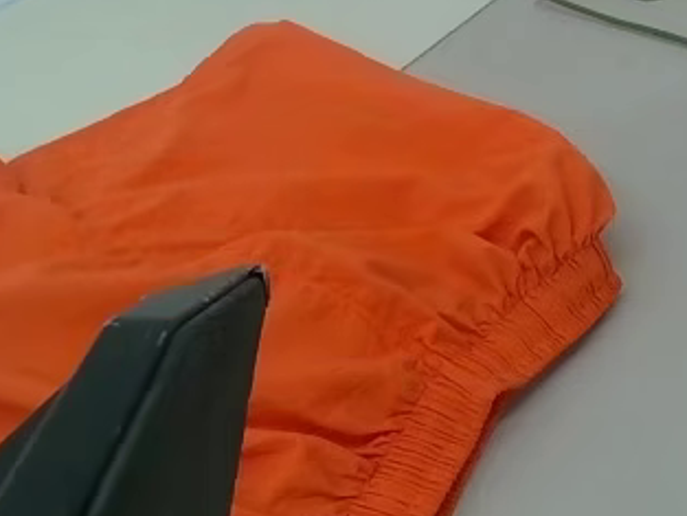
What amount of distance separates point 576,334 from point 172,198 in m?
0.20

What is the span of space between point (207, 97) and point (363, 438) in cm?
25.7

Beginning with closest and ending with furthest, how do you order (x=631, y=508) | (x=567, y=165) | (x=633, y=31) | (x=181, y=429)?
(x=181, y=429), (x=631, y=508), (x=567, y=165), (x=633, y=31)

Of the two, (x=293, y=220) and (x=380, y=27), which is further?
(x=380, y=27)

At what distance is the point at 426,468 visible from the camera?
0.932ft

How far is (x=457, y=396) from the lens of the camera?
0.30 m

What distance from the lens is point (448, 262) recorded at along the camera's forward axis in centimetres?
33.8

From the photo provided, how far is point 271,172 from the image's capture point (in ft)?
1.40

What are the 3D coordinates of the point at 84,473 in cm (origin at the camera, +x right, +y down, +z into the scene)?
(-1.9, 1.6, 6.7)

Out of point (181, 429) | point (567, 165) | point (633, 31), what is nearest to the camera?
point (181, 429)

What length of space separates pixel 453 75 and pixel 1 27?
398mm

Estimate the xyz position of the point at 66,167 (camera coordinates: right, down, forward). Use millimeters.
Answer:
(-141, -47, 474)

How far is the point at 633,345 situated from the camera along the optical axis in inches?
12.55

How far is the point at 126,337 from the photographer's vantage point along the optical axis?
8.1cm

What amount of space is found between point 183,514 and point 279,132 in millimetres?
386

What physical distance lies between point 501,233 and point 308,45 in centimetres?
22.7

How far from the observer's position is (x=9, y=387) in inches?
13.22

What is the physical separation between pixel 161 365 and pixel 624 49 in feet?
1.55

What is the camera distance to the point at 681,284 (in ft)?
1.10

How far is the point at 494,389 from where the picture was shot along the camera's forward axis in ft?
0.98

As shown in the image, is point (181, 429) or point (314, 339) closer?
point (181, 429)

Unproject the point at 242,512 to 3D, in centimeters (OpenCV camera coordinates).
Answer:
(-3.0, 7.9, 27.7)
